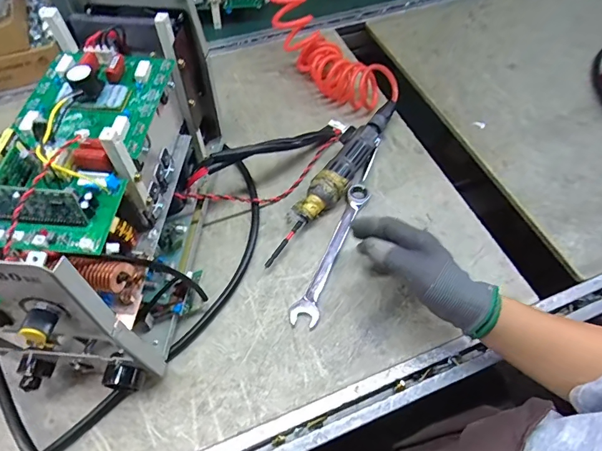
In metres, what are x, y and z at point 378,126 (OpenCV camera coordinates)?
(0.114, -0.146, 0.614)

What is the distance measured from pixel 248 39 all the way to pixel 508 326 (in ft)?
2.12

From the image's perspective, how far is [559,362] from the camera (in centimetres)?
39.9

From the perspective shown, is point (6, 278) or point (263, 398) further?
point (263, 398)

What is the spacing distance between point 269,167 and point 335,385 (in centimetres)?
31.5

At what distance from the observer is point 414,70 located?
72.9 cm

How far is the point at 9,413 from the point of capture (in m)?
0.39

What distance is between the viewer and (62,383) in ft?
1.45

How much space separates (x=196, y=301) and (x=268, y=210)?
0.518ft

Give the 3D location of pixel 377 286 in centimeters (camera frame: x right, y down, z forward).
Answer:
(9.3, 7.4, 50.3)

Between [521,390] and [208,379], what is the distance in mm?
406

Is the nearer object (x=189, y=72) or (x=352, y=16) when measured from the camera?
(x=189, y=72)

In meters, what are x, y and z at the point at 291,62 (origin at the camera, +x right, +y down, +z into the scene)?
(-0.017, -0.284, 0.724)

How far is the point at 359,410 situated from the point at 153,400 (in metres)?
0.22

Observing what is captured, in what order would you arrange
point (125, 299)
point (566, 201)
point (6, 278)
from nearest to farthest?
1. point (6, 278)
2. point (125, 299)
3. point (566, 201)

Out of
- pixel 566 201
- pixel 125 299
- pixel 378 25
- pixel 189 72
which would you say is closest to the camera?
pixel 125 299

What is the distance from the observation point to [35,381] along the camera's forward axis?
408mm

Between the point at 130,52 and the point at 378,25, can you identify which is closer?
the point at 130,52

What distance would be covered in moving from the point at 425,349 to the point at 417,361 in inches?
0.69

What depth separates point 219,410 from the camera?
1.410 ft

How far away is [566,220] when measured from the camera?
0.56 meters

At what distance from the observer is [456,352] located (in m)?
0.47

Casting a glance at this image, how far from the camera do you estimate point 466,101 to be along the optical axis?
703 millimetres
